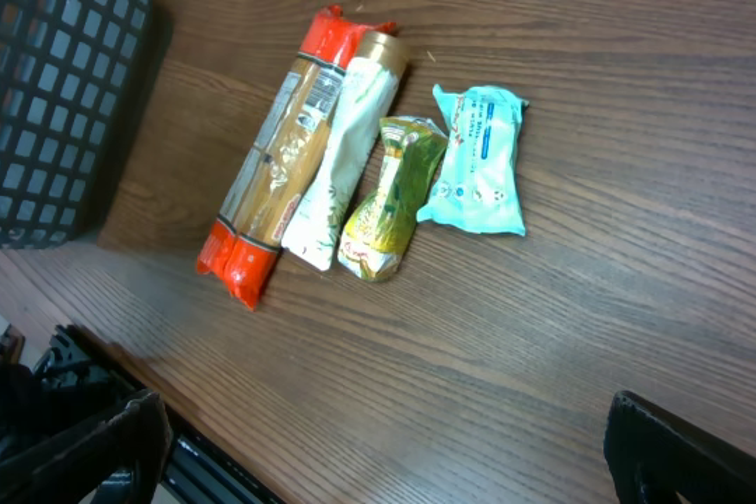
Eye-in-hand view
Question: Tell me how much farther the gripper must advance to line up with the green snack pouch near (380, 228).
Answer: 26.8 centimetres

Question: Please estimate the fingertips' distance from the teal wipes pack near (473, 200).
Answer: 28.4 centimetres

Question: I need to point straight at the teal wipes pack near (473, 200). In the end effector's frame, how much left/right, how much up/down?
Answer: 6.9 centimetres to the right; 4.3 centimetres down

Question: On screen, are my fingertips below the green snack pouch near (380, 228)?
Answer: yes

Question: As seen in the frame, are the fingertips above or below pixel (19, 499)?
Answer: above

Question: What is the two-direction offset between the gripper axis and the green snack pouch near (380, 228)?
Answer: 0.5 centimetres to the left; 6.5 centimetres down

